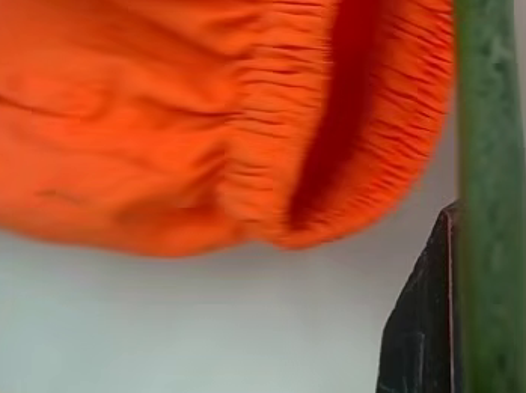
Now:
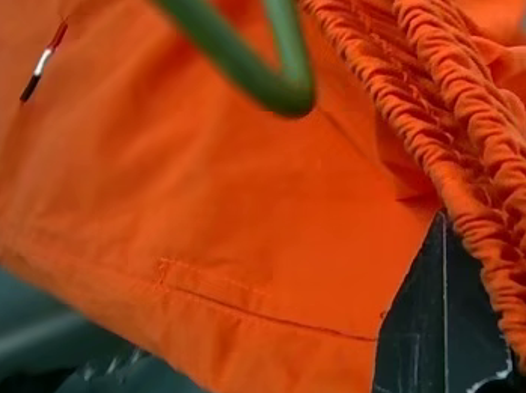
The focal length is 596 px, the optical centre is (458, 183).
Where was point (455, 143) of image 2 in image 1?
moved
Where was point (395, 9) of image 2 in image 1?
moved
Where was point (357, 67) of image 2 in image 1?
moved
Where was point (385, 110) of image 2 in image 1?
moved
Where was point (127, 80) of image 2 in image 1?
out of view
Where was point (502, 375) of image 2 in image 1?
on the gripper
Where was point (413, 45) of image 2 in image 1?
moved
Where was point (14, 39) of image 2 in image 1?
out of view
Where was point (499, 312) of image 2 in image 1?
moved
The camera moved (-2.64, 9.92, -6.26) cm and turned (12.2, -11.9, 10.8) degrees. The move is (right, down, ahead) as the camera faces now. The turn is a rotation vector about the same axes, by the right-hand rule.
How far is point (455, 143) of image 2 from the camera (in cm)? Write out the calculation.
In image 1: it moved, so can't triangulate
Depth ≈ 7.4 cm
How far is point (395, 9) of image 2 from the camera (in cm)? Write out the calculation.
In image 1: it moved, so can't triangulate
Depth ≈ 8.0 cm
